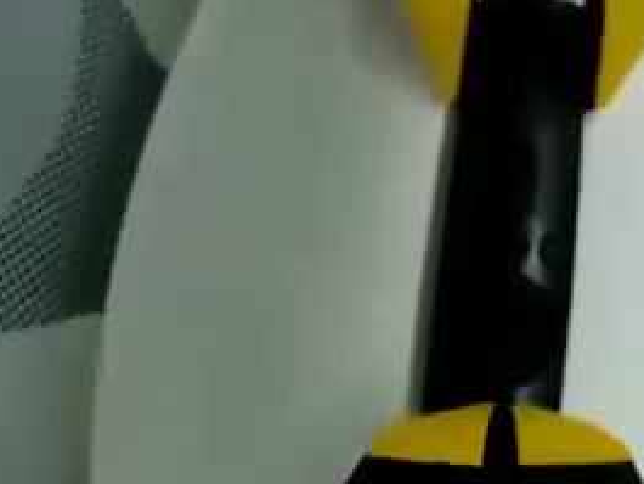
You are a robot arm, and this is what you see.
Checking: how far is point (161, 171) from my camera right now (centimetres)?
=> 17.6 cm
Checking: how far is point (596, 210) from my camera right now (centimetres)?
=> 13.7 cm
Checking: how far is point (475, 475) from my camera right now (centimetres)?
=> 7.7 cm
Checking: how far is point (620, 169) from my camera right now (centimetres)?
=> 13.6 cm
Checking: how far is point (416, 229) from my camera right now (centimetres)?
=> 15.0 cm
